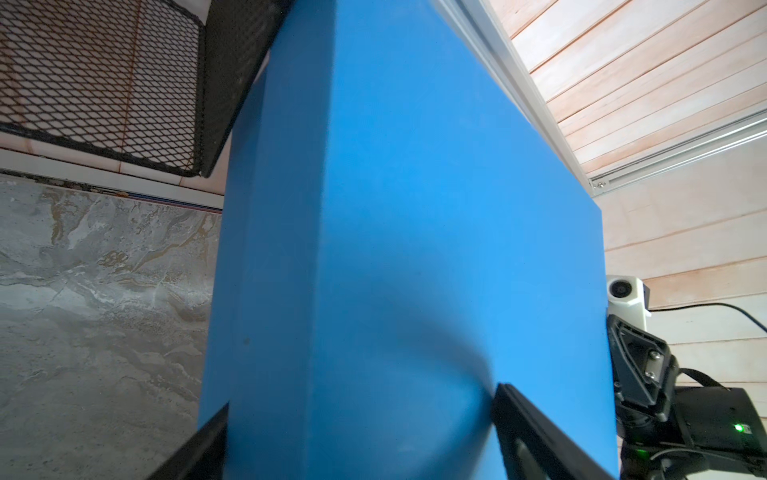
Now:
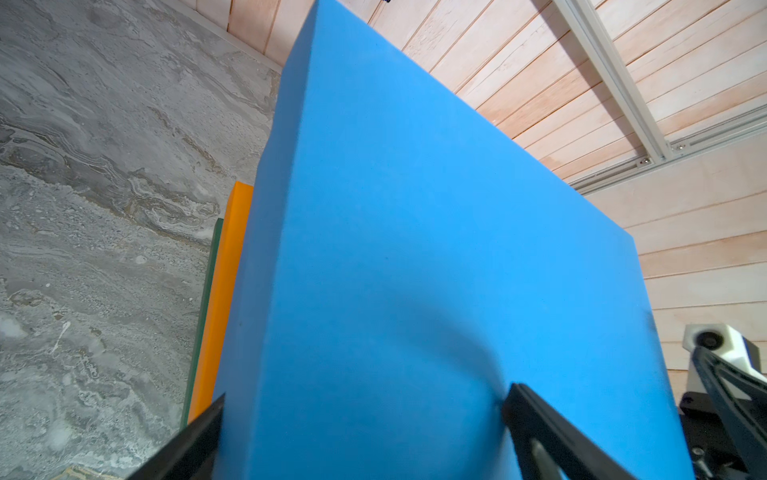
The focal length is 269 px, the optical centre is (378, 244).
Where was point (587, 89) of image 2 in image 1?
hidden
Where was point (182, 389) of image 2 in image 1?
out of view
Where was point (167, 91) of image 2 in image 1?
out of view
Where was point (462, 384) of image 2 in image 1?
moved
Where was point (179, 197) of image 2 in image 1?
out of view
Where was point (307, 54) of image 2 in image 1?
moved
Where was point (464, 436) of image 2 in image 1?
moved
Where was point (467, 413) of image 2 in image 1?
moved
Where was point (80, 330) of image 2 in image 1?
out of view
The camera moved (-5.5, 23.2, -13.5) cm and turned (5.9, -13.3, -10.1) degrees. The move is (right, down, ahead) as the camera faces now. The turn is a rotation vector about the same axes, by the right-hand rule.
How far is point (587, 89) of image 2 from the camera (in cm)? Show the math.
In image 1: hidden, so can't triangulate
Depth ≈ 54.2 cm
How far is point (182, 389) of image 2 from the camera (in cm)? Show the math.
In image 1: out of view, so can't triangulate
Depth ≈ 31.6 cm
